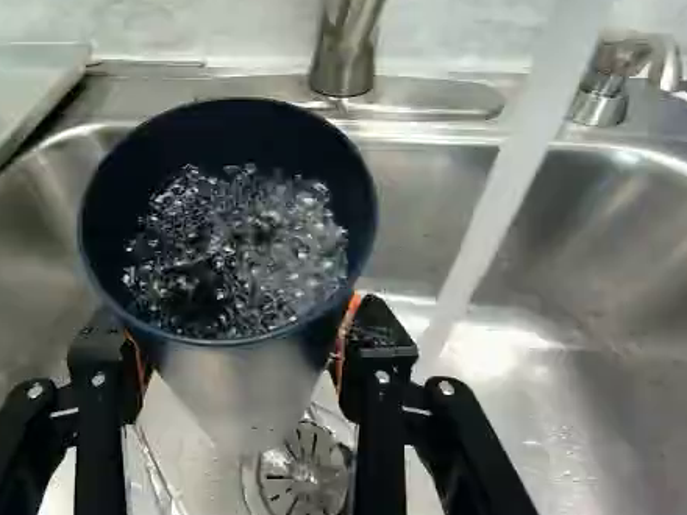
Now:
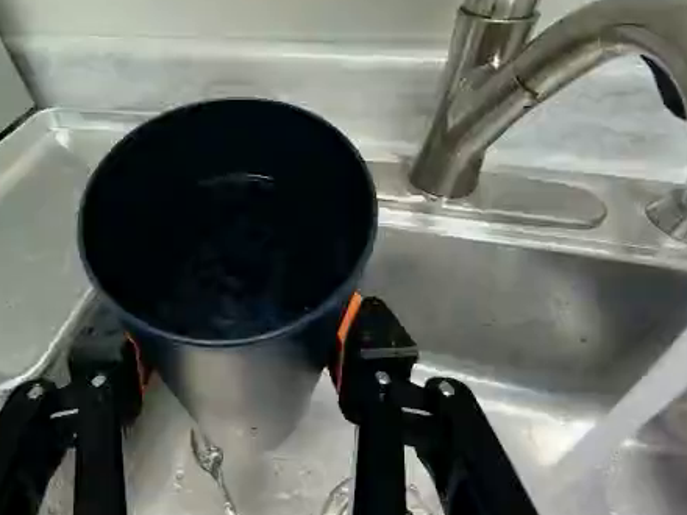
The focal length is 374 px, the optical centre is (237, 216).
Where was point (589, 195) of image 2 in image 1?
[488, 89]
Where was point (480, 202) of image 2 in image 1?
[379, 99]
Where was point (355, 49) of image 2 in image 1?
out of view
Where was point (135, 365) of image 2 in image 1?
on the gripper
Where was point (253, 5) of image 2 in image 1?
out of view
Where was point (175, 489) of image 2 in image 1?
hidden
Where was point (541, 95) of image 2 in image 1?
out of view
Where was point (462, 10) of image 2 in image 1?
out of view
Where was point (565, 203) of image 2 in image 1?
[467, 98]
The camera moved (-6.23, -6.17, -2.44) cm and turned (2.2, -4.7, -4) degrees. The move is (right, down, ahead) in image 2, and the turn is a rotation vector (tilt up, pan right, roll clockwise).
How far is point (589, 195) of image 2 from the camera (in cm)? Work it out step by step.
Match in image 1: (488, 89)
Lens distortion: small
Corrected for the turn = (488, 89) rotated by (-2.2, 4.7, 4) degrees = (540, 117)
Shift in y = 117 - 195 = -78 px
Pixels from centre = 117 - 216 = -99 px
Depth = (focal length × move down - pixels from centre × move ahead) / shift = (374 × (-6.17) - (-99) × (-2.44)) / (-78) = (-2307.58 - 241.56) / (-78) = -2549.14 / (-78) = 32.7 cm
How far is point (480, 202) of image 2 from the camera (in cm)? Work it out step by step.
Match in image 1: (379, 99)
Lens distortion: small
Corrected for the turn = (379, 99) rotated by (-2.2, 4.7, 4) degrees = (421, 122)
Shift in y = 122 - 202 = -80 px
Pixels from centre = 122 - 216 = -94 px
Depth = (focal length × move down - pixels from centre × move ahead) / shift = (374 × (-6.17) - (-94) × (-2.44)) / (-80) = (-2307.58 - 229.36) / (-80) = -2536.94 / (-80) = 31.7 cm
